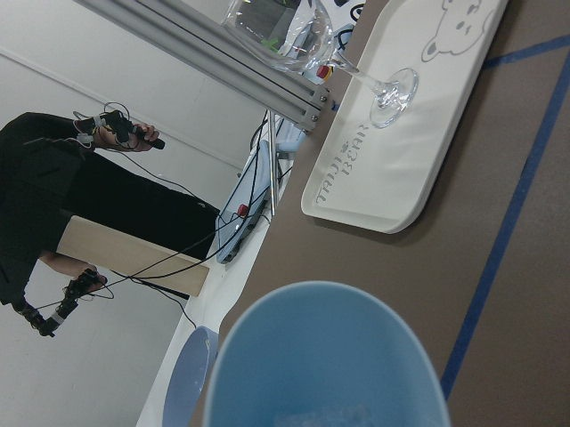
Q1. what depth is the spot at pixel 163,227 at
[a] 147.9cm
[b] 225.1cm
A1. a

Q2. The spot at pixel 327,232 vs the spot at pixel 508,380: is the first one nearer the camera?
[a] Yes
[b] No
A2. b

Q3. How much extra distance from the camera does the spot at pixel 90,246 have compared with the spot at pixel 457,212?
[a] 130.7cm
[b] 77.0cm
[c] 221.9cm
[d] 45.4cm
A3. b

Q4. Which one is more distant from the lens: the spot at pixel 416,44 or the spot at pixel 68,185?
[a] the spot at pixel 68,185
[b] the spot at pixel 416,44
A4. a

